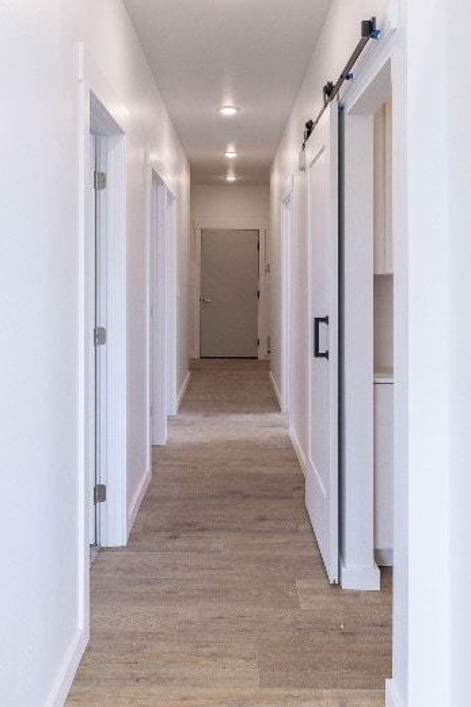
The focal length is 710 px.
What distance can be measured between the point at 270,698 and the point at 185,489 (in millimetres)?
2070

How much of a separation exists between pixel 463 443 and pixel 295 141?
3817 millimetres

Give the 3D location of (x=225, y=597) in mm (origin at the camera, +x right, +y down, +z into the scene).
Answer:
(-40, 947, 2856)

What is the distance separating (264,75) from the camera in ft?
14.5

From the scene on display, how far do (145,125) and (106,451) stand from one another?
1911mm

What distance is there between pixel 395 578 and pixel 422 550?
0.18 meters

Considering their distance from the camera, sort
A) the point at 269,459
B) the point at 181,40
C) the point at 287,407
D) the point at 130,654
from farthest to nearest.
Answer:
the point at 287,407 > the point at 269,459 > the point at 181,40 > the point at 130,654

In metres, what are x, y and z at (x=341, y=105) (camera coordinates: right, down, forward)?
(0.43, -1.01, 2.81)

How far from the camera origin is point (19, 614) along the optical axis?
170 cm

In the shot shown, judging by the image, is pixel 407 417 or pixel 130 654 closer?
pixel 407 417

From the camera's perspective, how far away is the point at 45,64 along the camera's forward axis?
1.82 m

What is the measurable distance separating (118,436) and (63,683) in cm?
123

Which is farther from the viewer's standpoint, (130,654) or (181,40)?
(181,40)

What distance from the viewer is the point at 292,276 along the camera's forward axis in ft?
18.4

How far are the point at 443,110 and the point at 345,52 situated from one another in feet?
3.72

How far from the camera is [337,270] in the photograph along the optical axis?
2.84 meters

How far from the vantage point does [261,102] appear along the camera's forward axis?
5.13 metres

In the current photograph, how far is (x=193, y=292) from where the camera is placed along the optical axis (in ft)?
33.0

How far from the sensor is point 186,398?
717cm

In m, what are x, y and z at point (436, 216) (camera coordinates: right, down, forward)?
(0.53, -0.36, 1.86)

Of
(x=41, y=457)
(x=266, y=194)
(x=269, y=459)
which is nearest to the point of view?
(x=41, y=457)

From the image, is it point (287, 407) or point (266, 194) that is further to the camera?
point (266, 194)

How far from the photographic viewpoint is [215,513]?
3826 mm
